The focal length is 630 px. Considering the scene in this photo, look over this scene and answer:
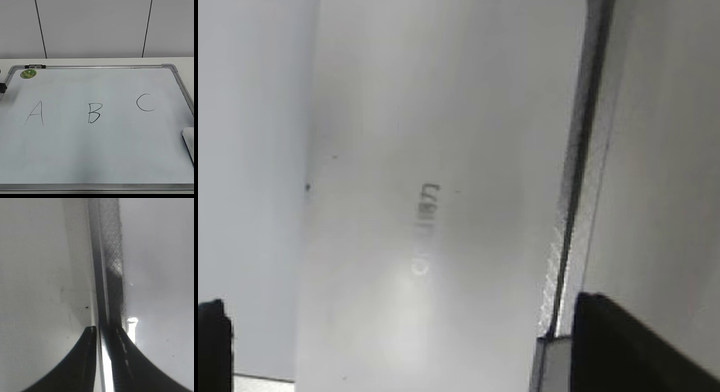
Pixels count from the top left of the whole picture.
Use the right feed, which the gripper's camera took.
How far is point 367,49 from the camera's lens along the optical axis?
163 millimetres

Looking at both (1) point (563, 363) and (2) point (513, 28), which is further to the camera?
(1) point (563, 363)

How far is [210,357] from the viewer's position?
10.2 centimetres

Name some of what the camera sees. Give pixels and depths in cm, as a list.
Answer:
- eraser (441,193): 16.4 cm

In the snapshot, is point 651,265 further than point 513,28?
Yes

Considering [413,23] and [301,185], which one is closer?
[413,23]

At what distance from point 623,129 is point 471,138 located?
4.9cm

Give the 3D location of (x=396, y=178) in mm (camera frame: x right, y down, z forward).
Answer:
(-17, -5, 164)

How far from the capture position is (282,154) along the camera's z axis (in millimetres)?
184

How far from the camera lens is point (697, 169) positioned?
0.612 feet

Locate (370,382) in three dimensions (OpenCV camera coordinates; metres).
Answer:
(-0.025, 0.053, 0.175)

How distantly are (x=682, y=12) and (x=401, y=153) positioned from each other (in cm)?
8.6

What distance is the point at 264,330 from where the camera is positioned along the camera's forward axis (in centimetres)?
19.5

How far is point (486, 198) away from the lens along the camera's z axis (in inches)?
6.47

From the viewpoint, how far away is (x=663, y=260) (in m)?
0.192

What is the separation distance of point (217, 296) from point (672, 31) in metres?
0.156

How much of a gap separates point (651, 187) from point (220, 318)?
0.422 feet

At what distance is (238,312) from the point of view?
0.194 meters
